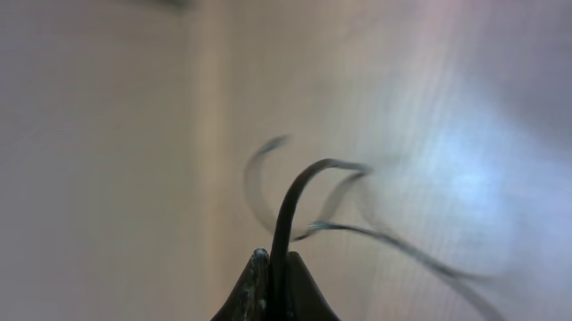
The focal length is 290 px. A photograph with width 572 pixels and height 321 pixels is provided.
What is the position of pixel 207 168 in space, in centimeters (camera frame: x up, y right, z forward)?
(-1.7, -14.3, 55.0)

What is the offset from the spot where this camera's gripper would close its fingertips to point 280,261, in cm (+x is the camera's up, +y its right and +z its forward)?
(0.5, -0.1, -1.0)

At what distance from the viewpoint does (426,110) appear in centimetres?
28.9

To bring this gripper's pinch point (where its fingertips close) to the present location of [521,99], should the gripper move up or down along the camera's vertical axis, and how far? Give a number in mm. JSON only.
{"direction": "up", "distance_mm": 85}

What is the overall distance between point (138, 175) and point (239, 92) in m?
0.218

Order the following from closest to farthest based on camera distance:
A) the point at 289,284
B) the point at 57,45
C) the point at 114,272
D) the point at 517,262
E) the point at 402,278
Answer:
the point at 289,284, the point at 517,262, the point at 402,278, the point at 57,45, the point at 114,272

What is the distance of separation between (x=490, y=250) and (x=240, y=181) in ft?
1.154

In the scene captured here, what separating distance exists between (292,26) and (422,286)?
1.147 ft

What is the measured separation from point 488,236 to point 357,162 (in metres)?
0.147

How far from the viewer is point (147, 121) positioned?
1.558ft

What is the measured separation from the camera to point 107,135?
1.438 ft

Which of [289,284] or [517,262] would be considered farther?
[517,262]

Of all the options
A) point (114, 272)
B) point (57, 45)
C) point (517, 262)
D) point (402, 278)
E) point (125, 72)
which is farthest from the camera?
point (114, 272)

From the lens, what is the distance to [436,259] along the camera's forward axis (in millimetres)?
308

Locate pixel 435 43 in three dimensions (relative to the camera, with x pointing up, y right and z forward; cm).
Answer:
(11.0, 14.4, 27.3)

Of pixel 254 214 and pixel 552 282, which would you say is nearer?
pixel 552 282

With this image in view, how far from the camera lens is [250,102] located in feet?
1.464

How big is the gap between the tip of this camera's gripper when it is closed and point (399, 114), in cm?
25.9

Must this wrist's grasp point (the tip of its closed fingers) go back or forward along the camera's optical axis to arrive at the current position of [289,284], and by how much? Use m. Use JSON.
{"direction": "back", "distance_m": 0.025}

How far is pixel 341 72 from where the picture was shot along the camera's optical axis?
0.340 meters

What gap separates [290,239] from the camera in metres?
0.442

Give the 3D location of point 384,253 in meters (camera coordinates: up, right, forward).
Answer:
(-0.113, 0.121, 0.346)

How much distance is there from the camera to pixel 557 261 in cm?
24.4

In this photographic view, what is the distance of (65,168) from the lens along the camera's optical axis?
1.341 ft

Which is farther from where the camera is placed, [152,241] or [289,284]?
[152,241]

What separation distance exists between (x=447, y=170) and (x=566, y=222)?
9.4 cm

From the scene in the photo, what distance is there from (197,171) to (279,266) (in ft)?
1.629
